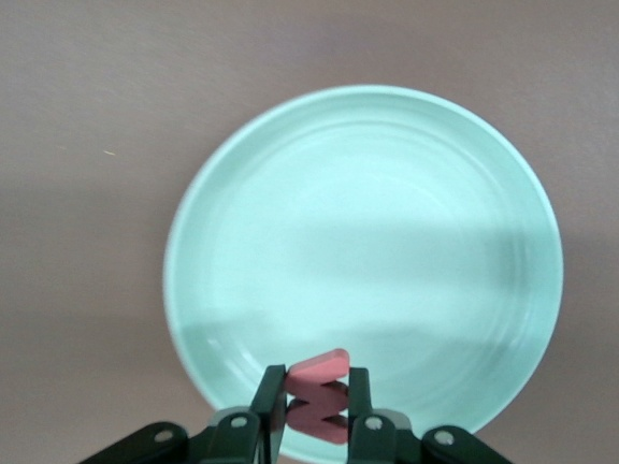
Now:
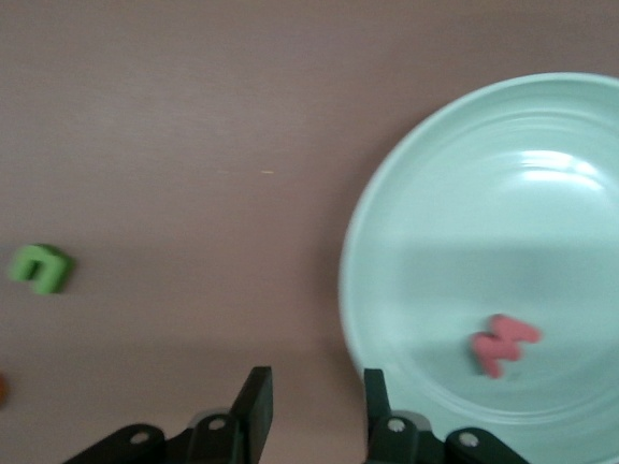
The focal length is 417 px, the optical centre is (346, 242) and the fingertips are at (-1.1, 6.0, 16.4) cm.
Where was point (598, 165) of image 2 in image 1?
[425, 166]
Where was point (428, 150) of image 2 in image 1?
[262, 143]
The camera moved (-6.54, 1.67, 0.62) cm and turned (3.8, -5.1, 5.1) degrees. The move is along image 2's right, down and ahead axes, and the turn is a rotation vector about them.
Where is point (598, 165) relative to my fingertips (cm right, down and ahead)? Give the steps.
In image 1: (425, 166)
Lens distortion: small
With the camera's turn undone = (425, 166) rotated by (-3.8, 5.1, -5.1) degrees = (457, 185)
Shift in x = 457 - 598 = -141 px
Pixels from centre = 457 - 346 = 111 px
Depth = (focal length · move right - pixels from centre · move ahead) / shift = (417 · (-6.54) - 111 · 0.62) / (-141) = (-2727.18 - 68.82) / (-141) = -2796 / (-141) = 19.8 cm
Right of the camera = (x - centre x) · depth / focal length = (598 - 346) · 19.8 / 417 = 12.0 cm
Down from the camera = (y - centre y) · depth / focal length = (165 - 242) · 19.8 / 417 = -3.7 cm
Offset = (right, down, depth) - fingertips = (12.0, -3.7, 19.8) - (-1.1, 6.0, 16.4) = (13.1, -9.7, 3.4) cm
If I closed now, would that point be between the fingertips? no
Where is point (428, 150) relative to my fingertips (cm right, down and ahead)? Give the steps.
In image 1: (262, 143)
Lens distortion: small
With the camera's turn undone = (262, 143) rotated by (-3.8, 5.1, -5.1) degrees = (294, 179)
Shift in x = 294 - 428 = -134 px
Pixels from centre = 294 - 346 = -52 px
Depth = (focal length · move right - pixels from centre · move ahead) / shift = (417 · (-6.54) - (-52) · 0.62) / (-134) = (-2727.18 - (-32.24)) / (-134) = -2694.94 / (-134) = 20.1 cm
Right of the camera = (x - centre x) · depth / focal length = (428 - 346) · 20.1 / 417 = 4.0 cm
Down from the camera = (y - centre y) · depth / focal length = (150 - 242) · 20.1 / 417 = -4.4 cm
Offset = (right, down, depth) - fingertips = (4.0, -4.4, 20.1) - (-1.1, 6.0, 16.4) = (5.1, -10.4, 3.7) cm
If I closed now, would that point be between the fingertips? no
